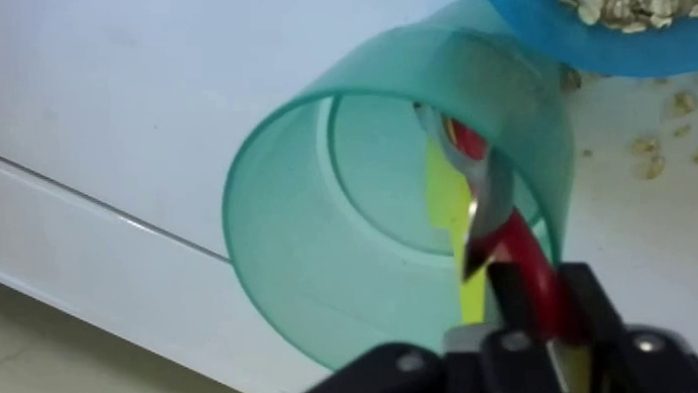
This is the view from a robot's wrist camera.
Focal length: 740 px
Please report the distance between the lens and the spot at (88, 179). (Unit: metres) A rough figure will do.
0.40 m
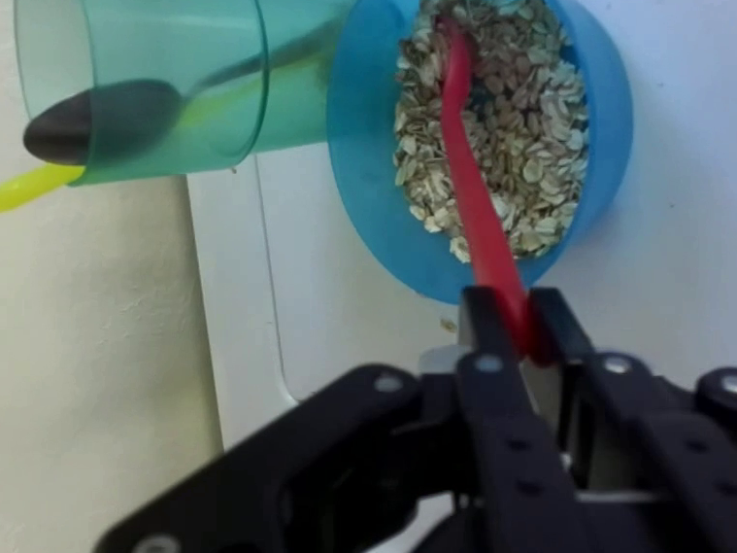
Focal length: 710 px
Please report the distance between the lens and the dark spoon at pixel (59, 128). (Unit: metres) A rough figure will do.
0.22 m
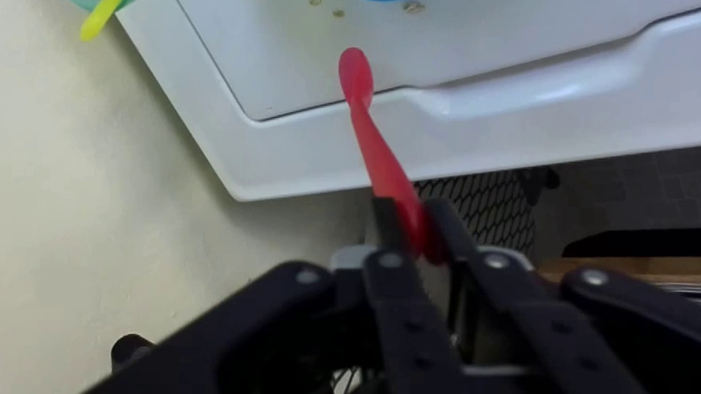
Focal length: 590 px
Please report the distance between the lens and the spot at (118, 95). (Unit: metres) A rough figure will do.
0.61 m
